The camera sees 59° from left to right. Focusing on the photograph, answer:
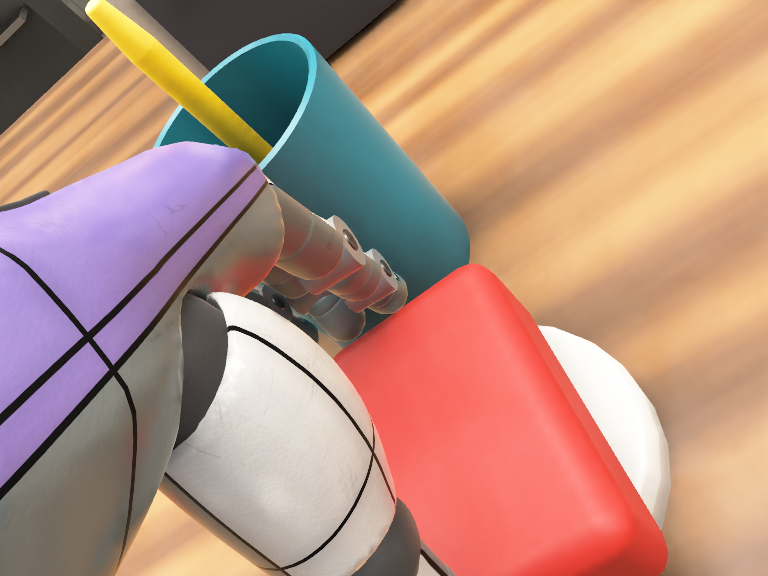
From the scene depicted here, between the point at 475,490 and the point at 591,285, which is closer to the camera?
the point at 475,490

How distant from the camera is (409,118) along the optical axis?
1.108 ft

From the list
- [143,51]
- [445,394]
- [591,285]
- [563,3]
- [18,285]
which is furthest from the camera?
[563,3]

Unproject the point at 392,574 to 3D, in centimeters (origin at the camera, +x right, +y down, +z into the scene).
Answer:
(0.1, 4.4, 10.6)

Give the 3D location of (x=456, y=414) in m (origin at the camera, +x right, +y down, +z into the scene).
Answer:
(0.018, 0.031, 0.169)

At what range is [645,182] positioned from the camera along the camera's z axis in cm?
24.2

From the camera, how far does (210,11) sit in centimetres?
36.7

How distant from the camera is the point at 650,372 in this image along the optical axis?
207 millimetres

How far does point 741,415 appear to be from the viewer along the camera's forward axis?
187 mm

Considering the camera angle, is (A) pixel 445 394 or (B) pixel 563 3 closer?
(A) pixel 445 394

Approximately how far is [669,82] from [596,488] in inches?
6.97

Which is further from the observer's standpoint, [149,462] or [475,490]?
[475,490]

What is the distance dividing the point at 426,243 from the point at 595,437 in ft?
0.345

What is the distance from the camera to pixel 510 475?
154 millimetres

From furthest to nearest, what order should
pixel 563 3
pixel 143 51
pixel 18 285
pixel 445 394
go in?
pixel 563 3 → pixel 143 51 → pixel 445 394 → pixel 18 285

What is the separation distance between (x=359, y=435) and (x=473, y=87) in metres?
0.254

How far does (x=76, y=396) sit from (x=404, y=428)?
0.120 meters

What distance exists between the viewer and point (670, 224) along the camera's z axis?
228 mm

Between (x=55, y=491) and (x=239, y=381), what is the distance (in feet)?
0.097

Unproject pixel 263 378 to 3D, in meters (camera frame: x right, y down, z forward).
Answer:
(-0.016, 0.012, 0.089)

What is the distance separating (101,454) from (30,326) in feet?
0.046

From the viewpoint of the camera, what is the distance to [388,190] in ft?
0.754

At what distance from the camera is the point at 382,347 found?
0.637 feet
